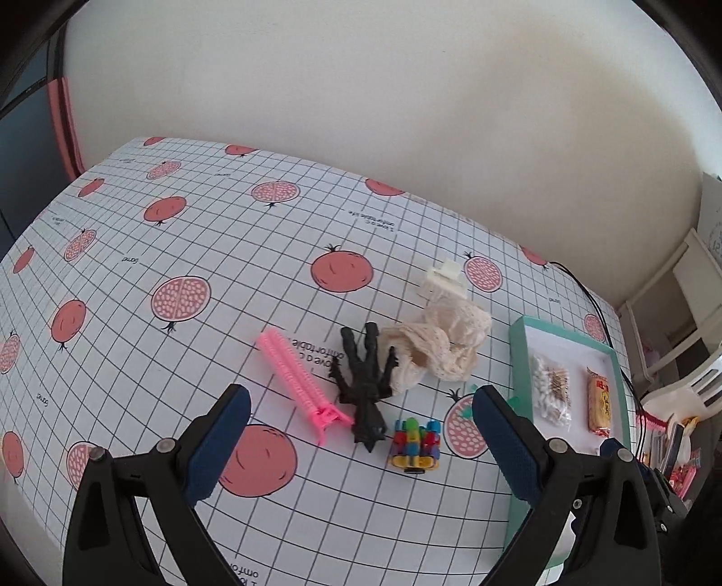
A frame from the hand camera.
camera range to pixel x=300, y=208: 14 inches
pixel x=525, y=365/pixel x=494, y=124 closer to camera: pixel x=525, y=365
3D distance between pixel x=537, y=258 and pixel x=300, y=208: 16 inches
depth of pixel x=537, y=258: 16 inches
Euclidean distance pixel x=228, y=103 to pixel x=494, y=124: 22 inches
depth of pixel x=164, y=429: 7 inches
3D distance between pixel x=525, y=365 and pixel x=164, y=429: 14 inches
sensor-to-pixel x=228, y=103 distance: 18 inches
